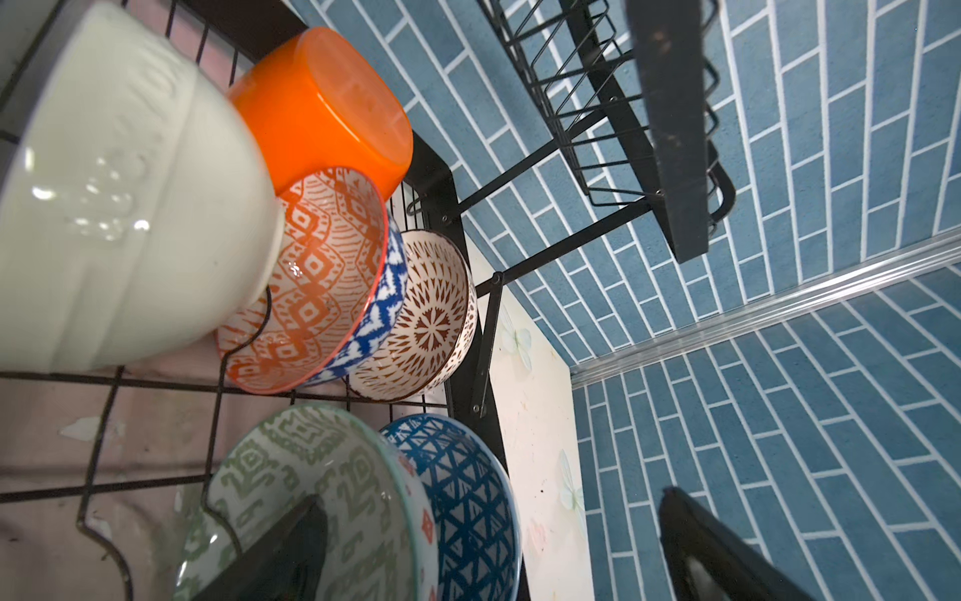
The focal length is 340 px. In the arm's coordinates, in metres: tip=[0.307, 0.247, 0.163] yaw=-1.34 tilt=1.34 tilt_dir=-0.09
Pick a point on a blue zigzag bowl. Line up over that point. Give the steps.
Blue zigzag bowl: pixel (382, 314)
Going straight down, the gripper lands at: (404, 525)
Offset right in the image ~ -0.016 m
Offset up in the image ~ 0.079 m
Image right, in the arm's axes = (cos(yaw), sin(yaw)) = (cos(-1.34), sin(-1.34)) = (0.229, -0.973)
Image up, in the arm's axes = (-sin(yaw), cos(yaw)) = (0.973, 0.229)
Move = offset right * image right + offset up * image up = -0.016 * (0.229, -0.973) + 0.079 * (0.973, 0.229) = (0.073, 0.034) m
Goal = tip + move = (0.307, 0.247) + (0.073, 0.034) = (0.380, 0.281) m
Distance to move = sqrt(0.073**2 + 0.034**2) = 0.081 m
Lined up to begin with (within 0.02 m)? 0.081 >= 0.02, so no
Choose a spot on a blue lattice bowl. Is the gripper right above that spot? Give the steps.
Blue lattice bowl: pixel (462, 474)
Going straight down, the gripper lands at: (404, 525)
Offset right in the image ~ 0.060 m
Offset up in the image ~ 0.034 m
Image right, in the arm's axes = (cos(yaw), sin(yaw)) = (cos(-1.34), sin(-1.34)) = (0.229, -0.973)
Image up, in the arm's axes = (-sin(yaw), cos(yaw)) = (0.973, 0.229)
Move = offset right * image right + offset up * image up = 0.060 * (0.229, -0.973) + 0.034 * (0.973, 0.229) = (0.047, -0.051) m
Goal = tip + move = (0.307, 0.247) + (0.047, -0.051) = (0.354, 0.196) m
Distance to move = sqrt(0.047**2 + (-0.051)**2) = 0.069 m
Lined up (within 0.02 m)? 0.069 >= 0.02, so no
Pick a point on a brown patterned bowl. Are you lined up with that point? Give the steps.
Brown patterned bowl: pixel (422, 351)
Going straight down, the gripper lands at: (404, 525)
Offset right in the image ~ 0.061 m
Offset up in the image ~ 0.127 m
Image right, in the arm's axes = (cos(yaw), sin(yaw)) = (cos(-1.34), sin(-1.34)) = (0.229, -0.973)
Image up, in the arm's axes = (-sin(yaw), cos(yaw)) = (0.973, 0.229)
Move = offset right * image right + offset up * image up = 0.061 * (0.229, -0.973) + 0.127 * (0.973, 0.229) = (0.138, -0.030) m
Goal = tip + move = (0.307, 0.247) + (0.138, -0.030) = (0.445, 0.217) m
Distance to move = sqrt(0.138**2 + (-0.030)**2) = 0.141 m
Lined up (within 0.02 m)? 0.141 >= 0.02, so no
